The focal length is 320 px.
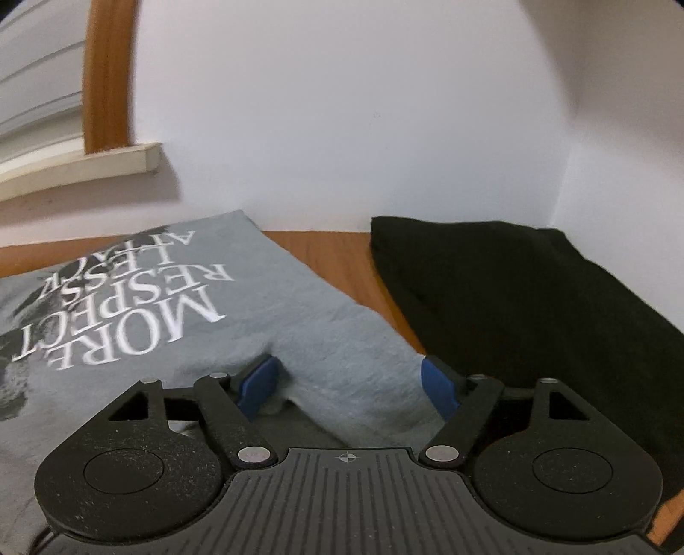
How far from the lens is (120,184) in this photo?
0.29 metres

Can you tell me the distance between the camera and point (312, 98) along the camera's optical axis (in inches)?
11.33

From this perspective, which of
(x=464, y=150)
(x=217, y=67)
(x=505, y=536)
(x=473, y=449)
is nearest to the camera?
(x=505, y=536)

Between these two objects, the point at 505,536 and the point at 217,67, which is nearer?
the point at 505,536

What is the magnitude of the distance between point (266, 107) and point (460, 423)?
33.3 cm

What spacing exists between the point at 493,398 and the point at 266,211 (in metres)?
0.33

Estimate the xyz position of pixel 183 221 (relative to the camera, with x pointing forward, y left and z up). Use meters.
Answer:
(0.334, 0.196, 0.089)

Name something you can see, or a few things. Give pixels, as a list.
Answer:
- folded black garment (513, 299)

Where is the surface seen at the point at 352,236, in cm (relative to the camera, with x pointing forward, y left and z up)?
(36.7, -0.4, 7.0)

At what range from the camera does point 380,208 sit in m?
0.37

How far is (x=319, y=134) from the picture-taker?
1.023ft

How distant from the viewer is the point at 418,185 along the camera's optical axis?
36.4cm

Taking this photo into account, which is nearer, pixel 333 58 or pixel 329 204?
pixel 333 58

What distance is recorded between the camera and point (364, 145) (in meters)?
0.33

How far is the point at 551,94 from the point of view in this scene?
0.984 feet

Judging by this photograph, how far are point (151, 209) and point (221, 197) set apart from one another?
0.09 m

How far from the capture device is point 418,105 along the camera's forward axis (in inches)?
12.14

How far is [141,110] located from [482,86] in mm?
393
